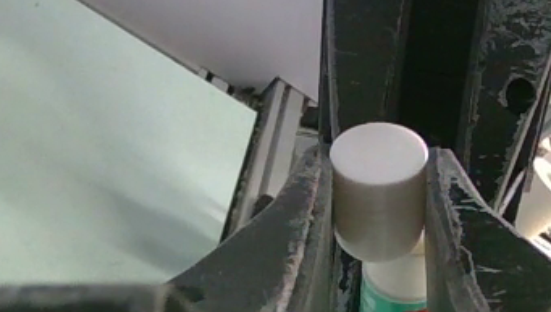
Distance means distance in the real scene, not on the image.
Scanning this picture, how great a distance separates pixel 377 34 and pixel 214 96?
0.647 meters

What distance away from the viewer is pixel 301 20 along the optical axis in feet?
2.777

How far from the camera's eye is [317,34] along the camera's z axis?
85.7 cm

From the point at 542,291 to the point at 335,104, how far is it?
11.3 centimetres

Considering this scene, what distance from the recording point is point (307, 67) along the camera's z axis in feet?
2.911

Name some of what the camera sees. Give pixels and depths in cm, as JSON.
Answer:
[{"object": "cap", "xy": [378, 186], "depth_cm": 12.9}]

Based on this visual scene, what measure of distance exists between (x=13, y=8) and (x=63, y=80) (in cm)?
9.2

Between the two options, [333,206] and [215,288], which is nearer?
[215,288]

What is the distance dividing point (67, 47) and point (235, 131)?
0.194 meters

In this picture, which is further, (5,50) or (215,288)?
(5,50)

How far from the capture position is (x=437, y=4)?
0.178 m

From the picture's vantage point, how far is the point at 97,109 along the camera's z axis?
2.302 ft

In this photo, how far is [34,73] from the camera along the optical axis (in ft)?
2.242

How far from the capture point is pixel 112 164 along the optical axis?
668mm

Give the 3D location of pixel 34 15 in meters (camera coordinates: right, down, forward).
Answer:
(-0.237, -0.143, 0.733)

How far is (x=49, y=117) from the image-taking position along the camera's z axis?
0.662m

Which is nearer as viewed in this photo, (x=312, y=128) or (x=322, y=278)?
(x=322, y=278)

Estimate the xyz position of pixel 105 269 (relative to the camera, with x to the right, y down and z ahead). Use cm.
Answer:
(-13.1, 8.8, 59.7)
